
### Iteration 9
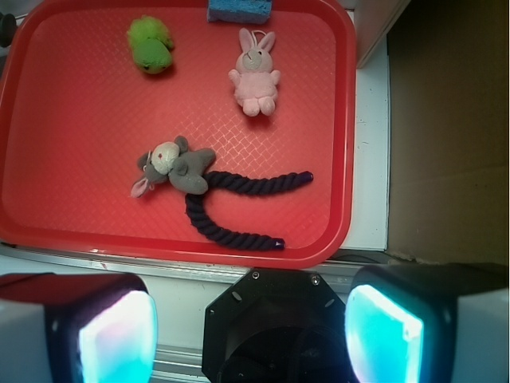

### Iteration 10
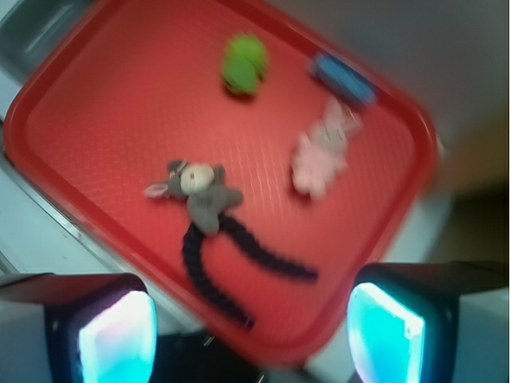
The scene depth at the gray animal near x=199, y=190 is 0.243 metres.
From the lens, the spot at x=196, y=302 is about 0.254 metres away.
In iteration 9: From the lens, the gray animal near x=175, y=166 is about 0.263 metres away.
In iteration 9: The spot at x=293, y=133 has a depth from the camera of 0.303 metres.
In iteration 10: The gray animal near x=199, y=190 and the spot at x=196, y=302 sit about 0.110 metres from each other.
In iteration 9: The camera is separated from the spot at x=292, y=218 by 0.296 metres.
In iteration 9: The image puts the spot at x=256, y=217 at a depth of 0.296 metres.
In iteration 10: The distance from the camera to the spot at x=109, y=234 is 0.259 metres.
